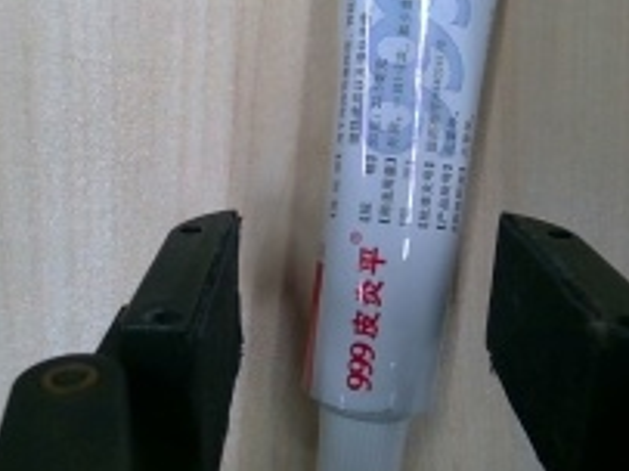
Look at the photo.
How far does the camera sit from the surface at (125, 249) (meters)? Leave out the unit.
0.123

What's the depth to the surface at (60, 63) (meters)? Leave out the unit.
0.118

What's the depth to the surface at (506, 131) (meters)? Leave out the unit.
0.122

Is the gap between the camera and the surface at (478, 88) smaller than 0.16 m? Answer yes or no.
yes

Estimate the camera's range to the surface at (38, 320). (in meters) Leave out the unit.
0.124

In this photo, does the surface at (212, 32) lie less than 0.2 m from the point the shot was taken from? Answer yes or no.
yes

